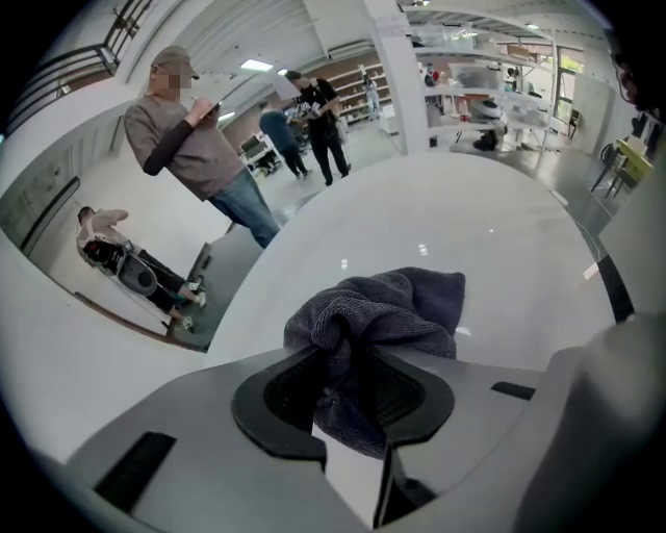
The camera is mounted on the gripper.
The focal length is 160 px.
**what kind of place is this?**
it looks like a big indoor workshop or lab with shelves and people around.

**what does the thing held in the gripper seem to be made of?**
it looks like soft, fuzzy terry fabric.

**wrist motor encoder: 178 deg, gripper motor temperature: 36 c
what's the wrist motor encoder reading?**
178 deg

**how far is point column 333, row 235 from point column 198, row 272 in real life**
About 301.8 centimeters

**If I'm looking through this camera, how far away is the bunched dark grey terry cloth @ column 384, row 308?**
About 9.3 centimeters

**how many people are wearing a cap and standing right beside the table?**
just one person in a cap is standing there.

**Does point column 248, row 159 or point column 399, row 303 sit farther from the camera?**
Point column 248, row 159

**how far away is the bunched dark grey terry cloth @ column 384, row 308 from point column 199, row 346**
About 208.8 centimeters

